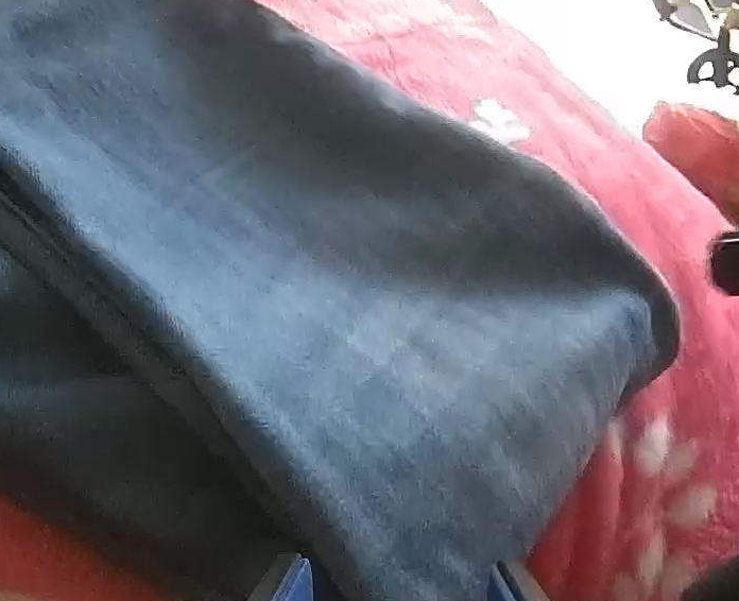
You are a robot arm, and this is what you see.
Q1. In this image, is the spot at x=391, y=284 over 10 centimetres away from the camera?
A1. Yes

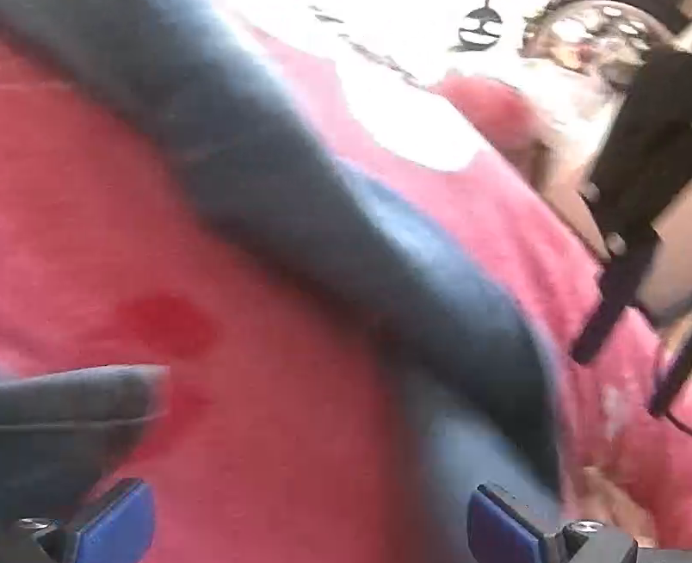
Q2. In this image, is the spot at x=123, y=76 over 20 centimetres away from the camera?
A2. Yes

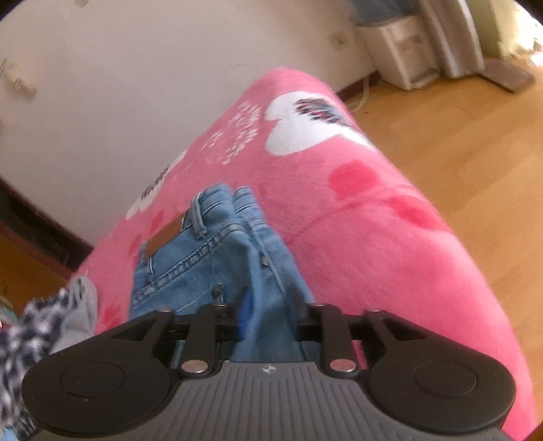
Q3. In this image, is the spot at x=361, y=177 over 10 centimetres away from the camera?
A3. Yes

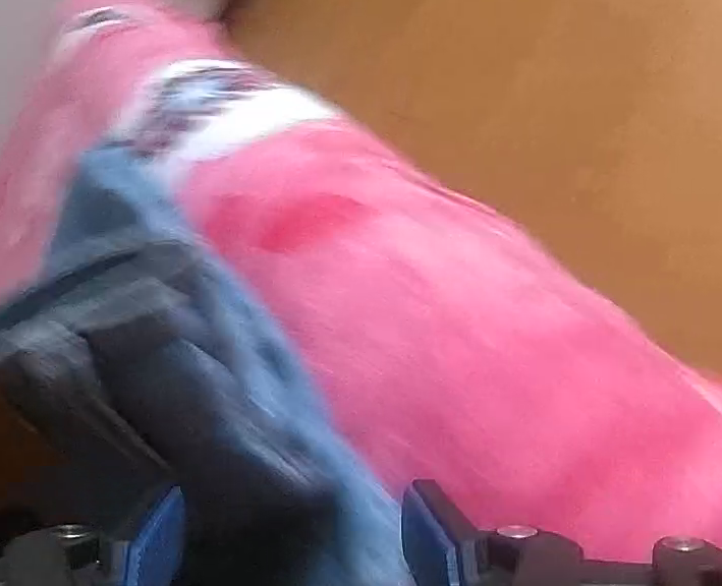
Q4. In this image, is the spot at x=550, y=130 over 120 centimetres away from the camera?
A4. No

